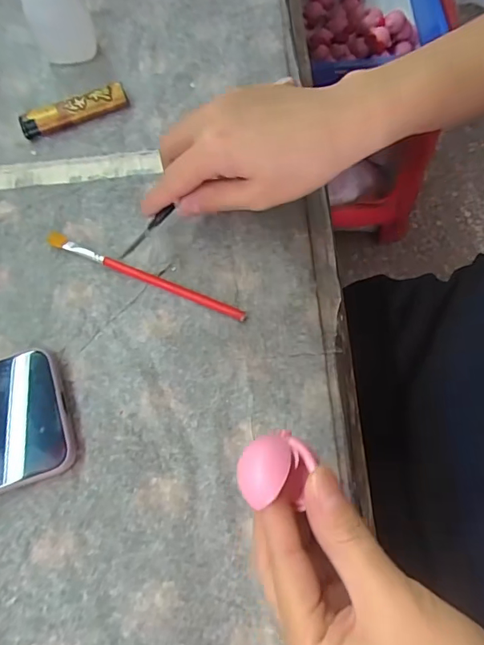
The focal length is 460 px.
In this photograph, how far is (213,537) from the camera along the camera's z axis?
247 mm

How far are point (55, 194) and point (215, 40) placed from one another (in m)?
0.186

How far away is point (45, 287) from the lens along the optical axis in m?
0.301

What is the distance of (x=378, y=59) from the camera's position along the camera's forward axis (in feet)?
2.254

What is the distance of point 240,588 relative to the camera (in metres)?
0.240

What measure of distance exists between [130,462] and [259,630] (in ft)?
0.360

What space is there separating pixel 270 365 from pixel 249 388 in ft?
0.065

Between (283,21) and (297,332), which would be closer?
(297,332)

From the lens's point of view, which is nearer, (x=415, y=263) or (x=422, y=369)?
(x=422, y=369)

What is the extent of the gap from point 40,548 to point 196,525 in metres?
0.086

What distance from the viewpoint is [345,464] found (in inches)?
10.34

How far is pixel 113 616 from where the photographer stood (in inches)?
9.35

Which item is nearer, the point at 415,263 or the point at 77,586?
the point at 77,586

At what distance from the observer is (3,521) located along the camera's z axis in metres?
0.256

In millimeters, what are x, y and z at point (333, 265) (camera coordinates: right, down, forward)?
(62, -39, 311)

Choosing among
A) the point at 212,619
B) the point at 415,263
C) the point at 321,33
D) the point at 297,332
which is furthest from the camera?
the point at 415,263

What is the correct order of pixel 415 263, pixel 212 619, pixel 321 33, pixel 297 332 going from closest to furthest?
pixel 212 619, pixel 297 332, pixel 321 33, pixel 415 263

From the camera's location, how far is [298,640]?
0.163 m

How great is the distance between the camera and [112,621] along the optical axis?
23.7 centimetres

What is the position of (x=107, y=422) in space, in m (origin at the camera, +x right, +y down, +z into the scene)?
(-0.080, 0.059, 0.271)

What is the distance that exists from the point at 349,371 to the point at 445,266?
948 mm

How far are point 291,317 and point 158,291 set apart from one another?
0.088 m

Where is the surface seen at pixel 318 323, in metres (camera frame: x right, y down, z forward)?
(0.048, 0.001, 0.288)
